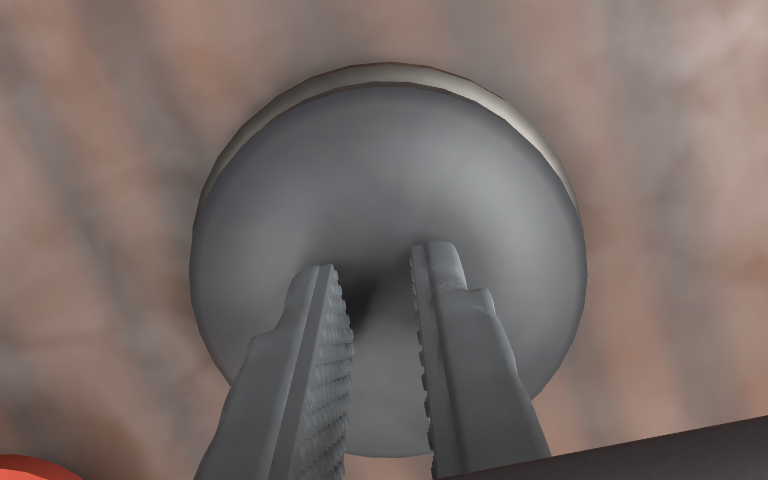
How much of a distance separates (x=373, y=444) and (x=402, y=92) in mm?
99

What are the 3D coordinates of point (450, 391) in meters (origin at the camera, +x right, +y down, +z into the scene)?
(0.010, 0.023, 0.109)

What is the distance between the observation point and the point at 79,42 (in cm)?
19.9

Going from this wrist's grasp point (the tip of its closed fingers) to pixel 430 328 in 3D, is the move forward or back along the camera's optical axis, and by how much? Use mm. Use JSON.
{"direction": "back", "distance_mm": 52}

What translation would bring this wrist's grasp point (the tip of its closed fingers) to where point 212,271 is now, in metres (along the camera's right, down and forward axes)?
(-0.044, -0.006, 0.001)

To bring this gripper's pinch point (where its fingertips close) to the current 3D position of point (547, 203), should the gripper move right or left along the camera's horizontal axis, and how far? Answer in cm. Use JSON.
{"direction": "right", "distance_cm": 4.2}

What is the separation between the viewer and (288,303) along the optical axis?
0.163 meters

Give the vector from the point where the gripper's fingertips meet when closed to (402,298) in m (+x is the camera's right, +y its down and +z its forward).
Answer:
(0.006, 0.001, 0.000)

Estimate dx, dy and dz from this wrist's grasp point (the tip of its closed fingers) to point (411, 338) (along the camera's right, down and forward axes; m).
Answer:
(0.008, 0.012, 0.004)

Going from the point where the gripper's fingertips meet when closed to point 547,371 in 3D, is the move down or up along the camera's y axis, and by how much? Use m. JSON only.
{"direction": "down", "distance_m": 0.022}

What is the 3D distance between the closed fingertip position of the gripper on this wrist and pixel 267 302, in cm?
3.0

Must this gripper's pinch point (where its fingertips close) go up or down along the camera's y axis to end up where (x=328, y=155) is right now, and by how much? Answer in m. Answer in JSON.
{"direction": "up", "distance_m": 0.036}

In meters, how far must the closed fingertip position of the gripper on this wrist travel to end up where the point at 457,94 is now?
0.057

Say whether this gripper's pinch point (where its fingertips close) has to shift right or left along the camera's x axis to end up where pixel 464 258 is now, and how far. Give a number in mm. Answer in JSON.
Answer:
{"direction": "right", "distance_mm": 21}

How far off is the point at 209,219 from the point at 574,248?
0.312 feet

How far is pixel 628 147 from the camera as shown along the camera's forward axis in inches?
8.20

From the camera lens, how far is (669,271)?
220mm

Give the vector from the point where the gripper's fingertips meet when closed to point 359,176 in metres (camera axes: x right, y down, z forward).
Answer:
(-0.005, -0.031, -0.009)

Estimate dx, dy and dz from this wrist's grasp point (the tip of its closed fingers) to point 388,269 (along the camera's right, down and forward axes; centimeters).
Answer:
(0.2, -0.7, -0.2)

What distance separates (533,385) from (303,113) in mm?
97
